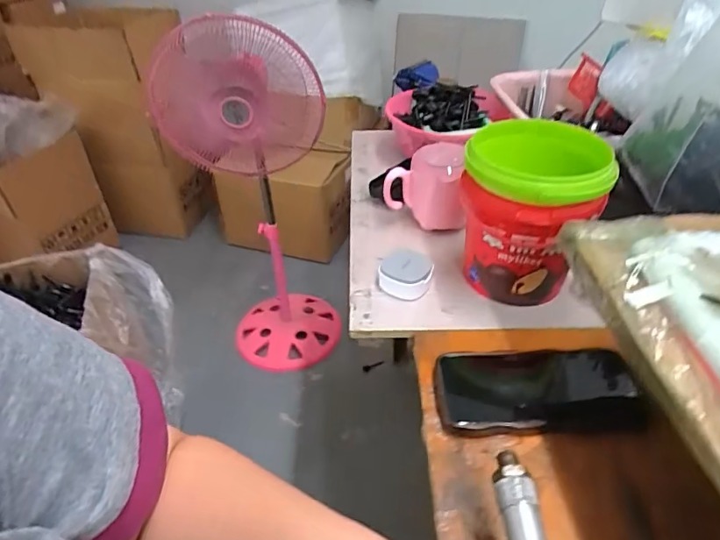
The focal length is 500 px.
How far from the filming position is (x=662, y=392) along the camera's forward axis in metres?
0.271

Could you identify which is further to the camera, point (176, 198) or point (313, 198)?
point (176, 198)

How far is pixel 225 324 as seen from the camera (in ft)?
6.025

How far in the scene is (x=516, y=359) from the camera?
572 millimetres

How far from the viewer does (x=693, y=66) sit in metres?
0.463

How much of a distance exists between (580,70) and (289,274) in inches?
48.63

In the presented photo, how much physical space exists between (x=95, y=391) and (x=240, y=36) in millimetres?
884

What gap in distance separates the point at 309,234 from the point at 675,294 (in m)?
1.451

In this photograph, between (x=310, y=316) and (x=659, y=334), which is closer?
(x=659, y=334)

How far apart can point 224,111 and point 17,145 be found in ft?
3.067

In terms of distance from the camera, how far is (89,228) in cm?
182.0

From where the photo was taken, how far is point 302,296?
62.50 inches

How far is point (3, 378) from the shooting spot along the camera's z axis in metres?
0.184

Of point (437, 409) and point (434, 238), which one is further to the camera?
point (434, 238)

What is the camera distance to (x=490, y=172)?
0.444m

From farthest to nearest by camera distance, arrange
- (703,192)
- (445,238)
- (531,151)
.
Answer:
(445,238), (531,151), (703,192)

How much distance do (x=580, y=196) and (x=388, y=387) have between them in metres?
0.965

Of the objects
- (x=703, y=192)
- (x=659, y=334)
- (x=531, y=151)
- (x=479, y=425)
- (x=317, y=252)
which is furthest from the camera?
(x=317, y=252)

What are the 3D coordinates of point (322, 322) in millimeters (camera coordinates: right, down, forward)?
(-113, 156, 1499)

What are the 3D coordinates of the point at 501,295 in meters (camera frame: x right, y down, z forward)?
(0.147, 0.027, 0.521)

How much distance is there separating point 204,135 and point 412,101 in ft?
1.609

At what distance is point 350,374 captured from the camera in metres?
1.354

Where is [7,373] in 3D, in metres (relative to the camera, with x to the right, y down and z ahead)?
(-0.132, 0.039, 0.188)
